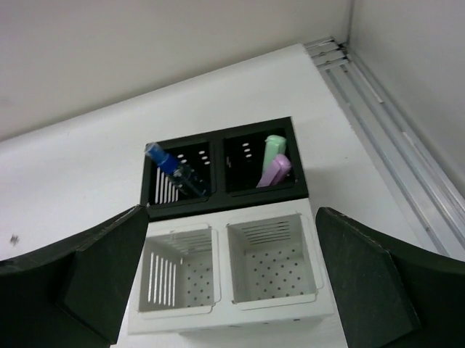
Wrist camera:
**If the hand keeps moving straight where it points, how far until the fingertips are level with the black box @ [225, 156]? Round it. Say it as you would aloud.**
Fifteen centimetres

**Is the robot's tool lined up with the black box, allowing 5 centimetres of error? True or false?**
False

